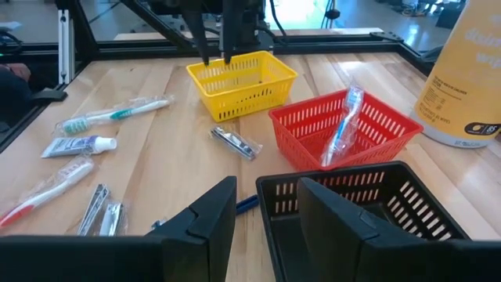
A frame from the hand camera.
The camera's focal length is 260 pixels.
Operator: Along the gripper's pointing direction, would the white toothpaste tube at 95,144 lie beyond a 10cm advance? Format: JSON
Robot: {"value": true}
Operator: What's the forward offset of the toothbrush at 77,125 from the fingertips along the tool axis? I need it in centimeters. Format: JSON
Robot: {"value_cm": 26.8}
Operator: Lateral offset direction of the white toothpaste tube at 95,144 relative to the TCP: left or right? Format: JSON
Robot: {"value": "left"}
Operator: Left or right of the claw is the toothbrush at 77,125? Format: JSON
Robot: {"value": "left"}
